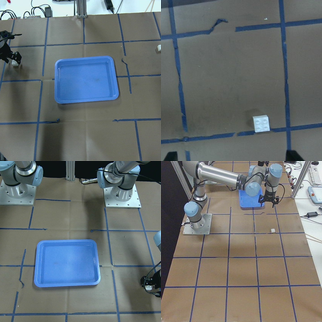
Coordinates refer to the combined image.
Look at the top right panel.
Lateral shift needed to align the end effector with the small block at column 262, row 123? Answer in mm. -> right by 85
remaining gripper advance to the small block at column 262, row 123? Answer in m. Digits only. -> 0.222
